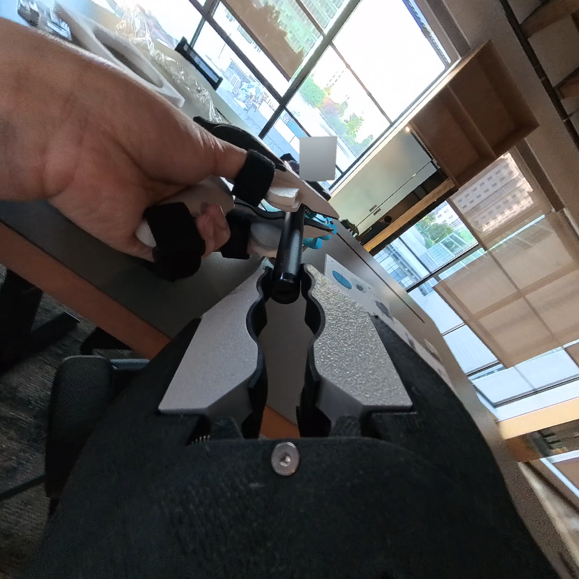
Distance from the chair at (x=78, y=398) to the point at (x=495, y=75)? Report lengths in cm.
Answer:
385.4 cm
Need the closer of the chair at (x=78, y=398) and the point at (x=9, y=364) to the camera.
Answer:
the chair at (x=78, y=398)
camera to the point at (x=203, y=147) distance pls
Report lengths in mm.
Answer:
129 mm
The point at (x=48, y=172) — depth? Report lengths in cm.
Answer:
9.1 cm
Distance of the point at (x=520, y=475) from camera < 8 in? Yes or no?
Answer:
no
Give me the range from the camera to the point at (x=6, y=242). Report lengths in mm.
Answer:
131 mm
